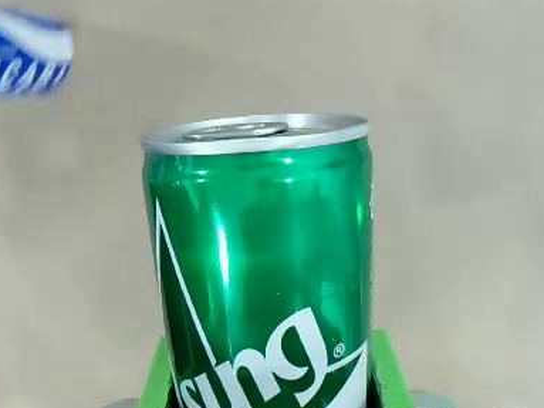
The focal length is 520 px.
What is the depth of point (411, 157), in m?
0.300
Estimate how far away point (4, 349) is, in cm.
34.3
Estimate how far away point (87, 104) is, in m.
0.297
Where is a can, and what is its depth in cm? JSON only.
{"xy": [259, 199], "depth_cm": 9.4}
